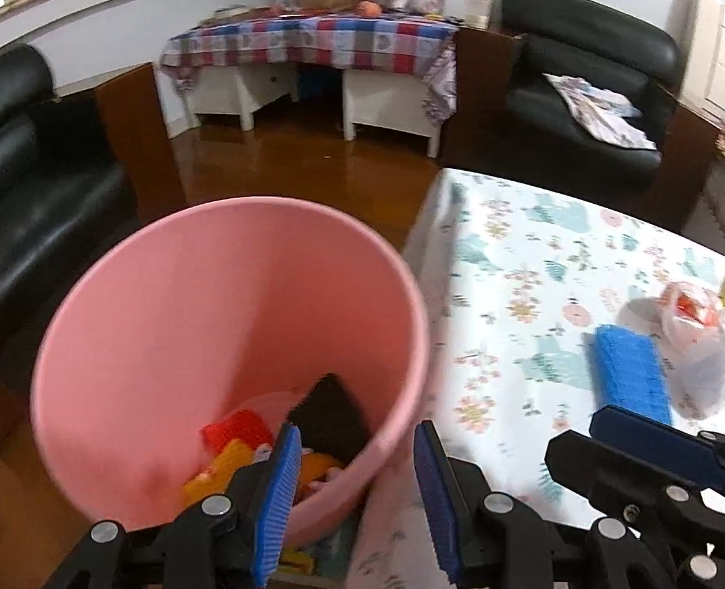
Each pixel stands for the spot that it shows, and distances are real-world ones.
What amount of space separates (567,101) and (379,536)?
1311mm

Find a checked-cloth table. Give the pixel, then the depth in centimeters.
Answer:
[313, 39], 120.2 centimeters

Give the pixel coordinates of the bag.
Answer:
(702,338)

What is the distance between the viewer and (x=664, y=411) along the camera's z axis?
7.07 inches

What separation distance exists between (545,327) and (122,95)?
0.947 m

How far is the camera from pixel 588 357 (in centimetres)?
22.0

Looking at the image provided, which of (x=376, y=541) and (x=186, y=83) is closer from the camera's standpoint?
(x=376, y=541)

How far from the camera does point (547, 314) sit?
24.3 centimetres

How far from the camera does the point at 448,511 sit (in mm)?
73

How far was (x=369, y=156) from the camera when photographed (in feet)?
4.687

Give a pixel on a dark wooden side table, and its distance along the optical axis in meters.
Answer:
[138,139], 0.779 meters

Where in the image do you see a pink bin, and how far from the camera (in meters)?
[163,351], 0.281 meters

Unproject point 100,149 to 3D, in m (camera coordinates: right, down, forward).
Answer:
(-0.631, -0.375, 0.732)

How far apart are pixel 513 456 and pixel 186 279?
25.4 centimetres

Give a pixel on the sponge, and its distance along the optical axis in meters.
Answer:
[631,373], 0.198 meters

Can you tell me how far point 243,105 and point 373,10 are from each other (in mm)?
742

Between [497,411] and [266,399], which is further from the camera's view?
[266,399]

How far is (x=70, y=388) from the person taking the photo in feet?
0.590

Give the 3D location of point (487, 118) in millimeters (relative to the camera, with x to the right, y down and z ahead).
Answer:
(408, -591, 1131)

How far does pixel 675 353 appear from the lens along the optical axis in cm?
22.2

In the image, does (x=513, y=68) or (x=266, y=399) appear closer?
(x=266, y=399)

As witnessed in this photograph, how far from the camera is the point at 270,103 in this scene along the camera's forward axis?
1879 millimetres
